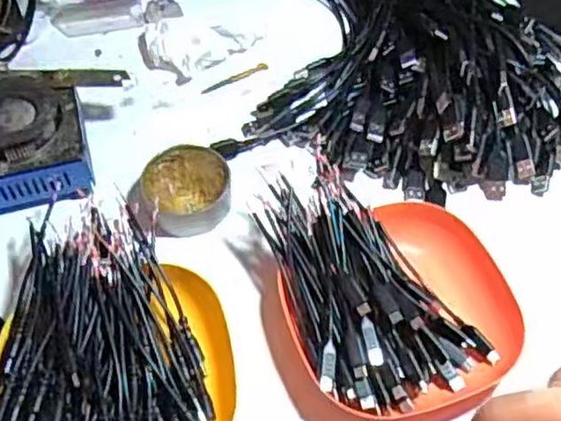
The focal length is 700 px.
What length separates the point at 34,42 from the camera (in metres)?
0.615

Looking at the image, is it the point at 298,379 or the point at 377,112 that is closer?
the point at 298,379

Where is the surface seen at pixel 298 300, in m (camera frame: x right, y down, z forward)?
(0.011, 0.057, 0.437)

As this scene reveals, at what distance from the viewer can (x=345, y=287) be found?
0.431m

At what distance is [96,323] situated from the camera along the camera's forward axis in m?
0.421

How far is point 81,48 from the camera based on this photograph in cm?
61.4

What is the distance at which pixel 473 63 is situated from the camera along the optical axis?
19.74 inches

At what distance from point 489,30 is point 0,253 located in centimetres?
39.5

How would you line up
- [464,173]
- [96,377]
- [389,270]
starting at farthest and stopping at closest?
[464,173] > [389,270] > [96,377]

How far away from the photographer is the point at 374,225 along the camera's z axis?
463mm

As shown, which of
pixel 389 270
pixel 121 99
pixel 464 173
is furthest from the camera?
pixel 121 99

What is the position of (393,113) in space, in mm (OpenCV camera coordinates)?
(86, -74, 528)

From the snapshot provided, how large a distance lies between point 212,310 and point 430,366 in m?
0.136

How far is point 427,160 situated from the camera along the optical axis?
0.517 meters

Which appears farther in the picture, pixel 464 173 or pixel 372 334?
pixel 464 173

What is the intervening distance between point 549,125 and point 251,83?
0.786 feet

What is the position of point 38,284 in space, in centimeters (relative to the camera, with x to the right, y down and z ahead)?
(-15.2, 4.7, 43.8)

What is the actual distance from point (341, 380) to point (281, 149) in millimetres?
204

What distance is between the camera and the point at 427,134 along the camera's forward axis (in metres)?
0.516

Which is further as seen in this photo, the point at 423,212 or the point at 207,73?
the point at 207,73

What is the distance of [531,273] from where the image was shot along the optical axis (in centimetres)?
50.1

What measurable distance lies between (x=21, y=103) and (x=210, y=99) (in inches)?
5.86

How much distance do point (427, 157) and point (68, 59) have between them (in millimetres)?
323
